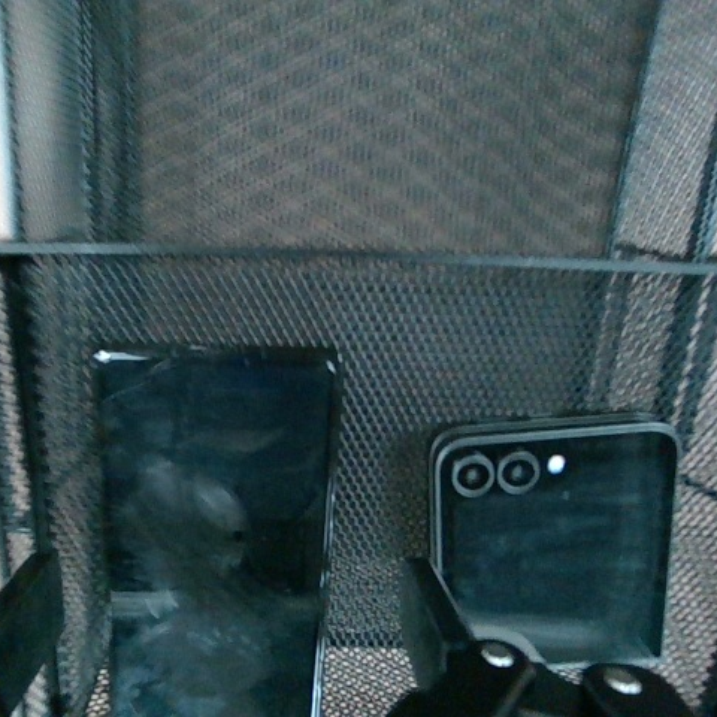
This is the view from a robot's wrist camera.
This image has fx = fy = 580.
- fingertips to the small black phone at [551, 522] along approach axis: 0.5 centimetres
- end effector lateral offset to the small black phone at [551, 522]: Right 9.2 centimetres
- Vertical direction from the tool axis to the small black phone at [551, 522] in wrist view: Up
